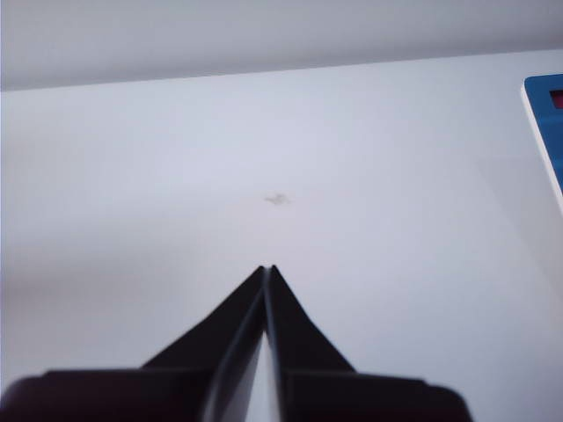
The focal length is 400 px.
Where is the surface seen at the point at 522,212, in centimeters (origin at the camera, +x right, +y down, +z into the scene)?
(17.5, 0.0, 30.2)

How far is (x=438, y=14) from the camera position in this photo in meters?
0.445

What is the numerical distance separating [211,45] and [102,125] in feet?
0.510

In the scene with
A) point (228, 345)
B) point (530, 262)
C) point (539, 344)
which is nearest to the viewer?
point (228, 345)

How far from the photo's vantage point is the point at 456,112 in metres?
0.420

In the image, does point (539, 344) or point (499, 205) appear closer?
point (539, 344)

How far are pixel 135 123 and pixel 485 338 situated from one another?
0.399 m

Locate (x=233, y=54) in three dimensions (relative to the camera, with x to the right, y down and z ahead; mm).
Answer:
(-67, -190, 480)

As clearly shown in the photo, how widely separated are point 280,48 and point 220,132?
138mm

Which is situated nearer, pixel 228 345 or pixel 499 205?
pixel 228 345

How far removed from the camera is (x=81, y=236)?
31.3cm

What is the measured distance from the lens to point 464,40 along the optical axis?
18.35 inches

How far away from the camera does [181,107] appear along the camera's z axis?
475 millimetres

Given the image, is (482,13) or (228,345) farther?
(482,13)

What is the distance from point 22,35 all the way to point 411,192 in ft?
1.538

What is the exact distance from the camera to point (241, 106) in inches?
18.34

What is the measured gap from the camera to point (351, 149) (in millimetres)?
375

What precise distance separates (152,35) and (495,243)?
417 millimetres

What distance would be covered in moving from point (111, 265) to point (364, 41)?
368 mm

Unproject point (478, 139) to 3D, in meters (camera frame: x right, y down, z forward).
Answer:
(0.175, -0.068, 0.372)

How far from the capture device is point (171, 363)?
0.068 m

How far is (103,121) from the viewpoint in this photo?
1.500 feet

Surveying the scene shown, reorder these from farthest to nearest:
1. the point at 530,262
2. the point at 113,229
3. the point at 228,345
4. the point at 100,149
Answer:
the point at 100,149, the point at 113,229, the point at 530,262, the point at 228,345
